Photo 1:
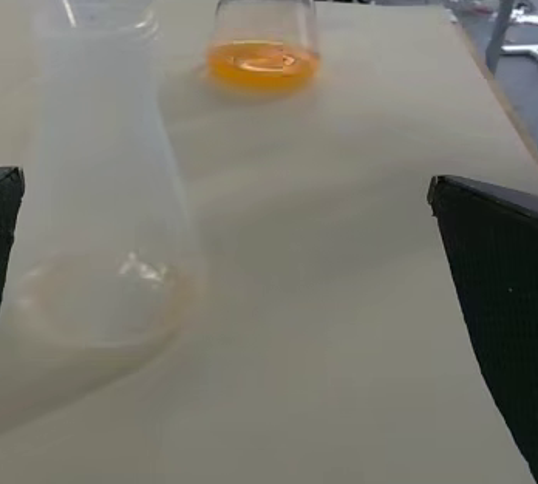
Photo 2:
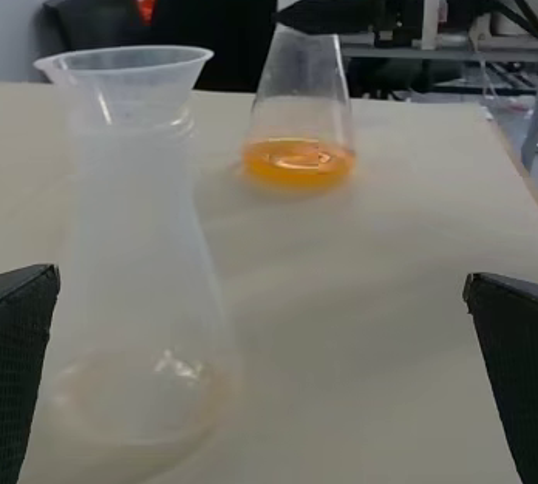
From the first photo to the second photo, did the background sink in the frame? yes
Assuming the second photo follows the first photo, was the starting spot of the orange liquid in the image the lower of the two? no
